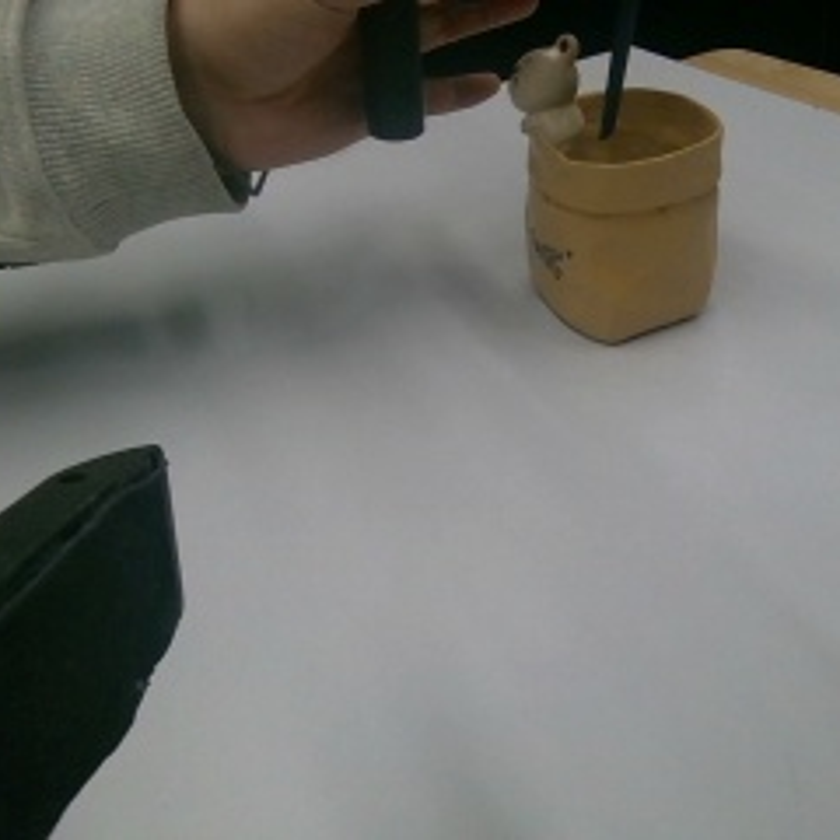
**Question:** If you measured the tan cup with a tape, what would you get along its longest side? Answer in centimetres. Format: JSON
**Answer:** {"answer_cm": 10.5}

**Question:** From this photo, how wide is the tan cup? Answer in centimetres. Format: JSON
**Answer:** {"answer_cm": 7.3}

